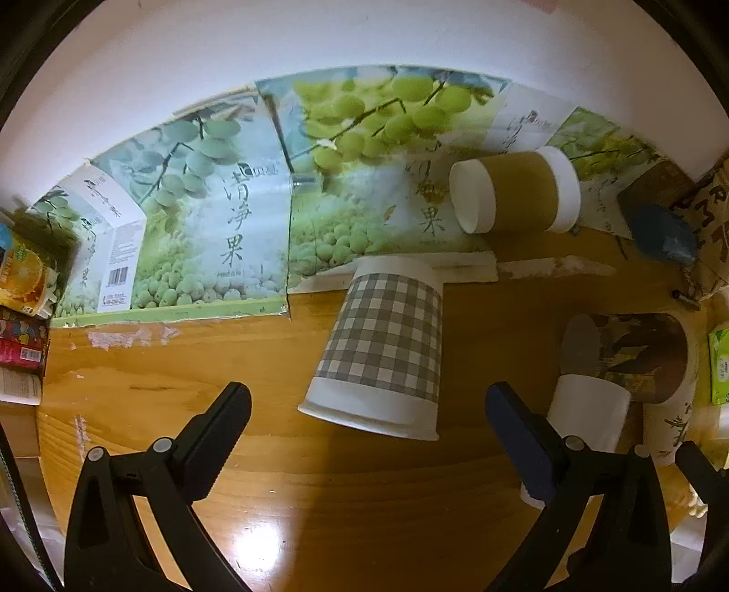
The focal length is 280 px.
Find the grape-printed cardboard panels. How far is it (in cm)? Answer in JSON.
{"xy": [214, 228], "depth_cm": 19.5}
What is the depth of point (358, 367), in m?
0.112
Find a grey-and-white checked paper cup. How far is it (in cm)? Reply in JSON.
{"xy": [383, 346], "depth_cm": 11.5}
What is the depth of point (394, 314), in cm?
12.2
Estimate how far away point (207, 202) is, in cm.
20.0
